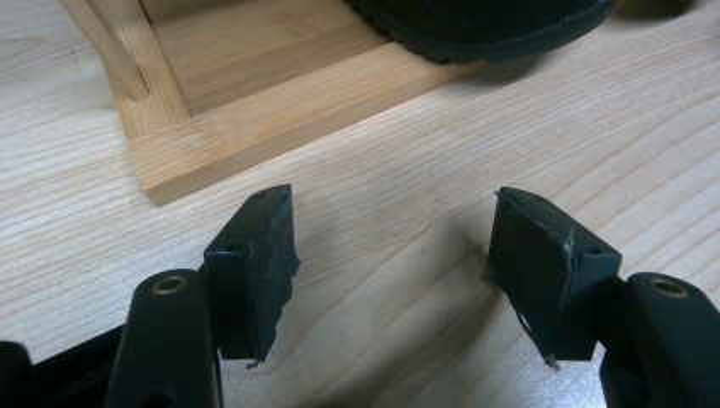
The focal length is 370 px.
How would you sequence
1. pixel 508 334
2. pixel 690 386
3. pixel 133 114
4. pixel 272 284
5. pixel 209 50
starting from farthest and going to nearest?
pixel 209 50
pixel 133 114
pixel 508 334
pixel 272 284
pixel 690 386

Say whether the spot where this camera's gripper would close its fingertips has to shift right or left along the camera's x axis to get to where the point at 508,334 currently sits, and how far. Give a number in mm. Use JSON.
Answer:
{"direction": "right", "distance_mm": 30}

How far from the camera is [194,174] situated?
11.1cm

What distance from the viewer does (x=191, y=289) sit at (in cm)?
6.2

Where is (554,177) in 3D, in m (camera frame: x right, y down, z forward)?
(0.064, -0.009, 0.121)

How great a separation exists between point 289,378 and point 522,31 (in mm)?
118

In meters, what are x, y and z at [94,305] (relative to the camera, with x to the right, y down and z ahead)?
(-0.073, 0.028, 0.100)

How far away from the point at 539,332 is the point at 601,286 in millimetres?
16

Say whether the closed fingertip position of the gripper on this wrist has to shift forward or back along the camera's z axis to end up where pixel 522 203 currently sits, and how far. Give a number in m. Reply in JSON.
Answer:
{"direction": "back", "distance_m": 0.032}

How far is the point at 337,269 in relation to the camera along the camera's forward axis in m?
0.105

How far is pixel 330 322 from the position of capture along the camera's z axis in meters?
0.098

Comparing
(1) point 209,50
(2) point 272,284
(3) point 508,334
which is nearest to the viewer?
(2) point 272,284

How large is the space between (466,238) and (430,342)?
3.2 cm

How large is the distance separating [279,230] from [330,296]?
0.030 metres

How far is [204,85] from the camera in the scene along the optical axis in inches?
5.20

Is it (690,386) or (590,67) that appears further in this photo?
(590,67)

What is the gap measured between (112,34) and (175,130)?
31mm

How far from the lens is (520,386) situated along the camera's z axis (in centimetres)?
9.1

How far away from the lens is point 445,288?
103mm

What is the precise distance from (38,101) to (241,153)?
87 millimetres

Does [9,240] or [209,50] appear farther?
[209,50]

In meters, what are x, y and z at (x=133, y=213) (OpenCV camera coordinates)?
(-0.070, 0.003, 0.113)

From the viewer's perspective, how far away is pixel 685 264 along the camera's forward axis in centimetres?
10.7

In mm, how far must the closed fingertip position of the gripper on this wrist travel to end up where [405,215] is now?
6

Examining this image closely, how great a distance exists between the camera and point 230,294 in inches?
2.59

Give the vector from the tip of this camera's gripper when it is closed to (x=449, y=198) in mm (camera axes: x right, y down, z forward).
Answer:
(19, -9, 3)

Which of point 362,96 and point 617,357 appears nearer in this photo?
point 617,357
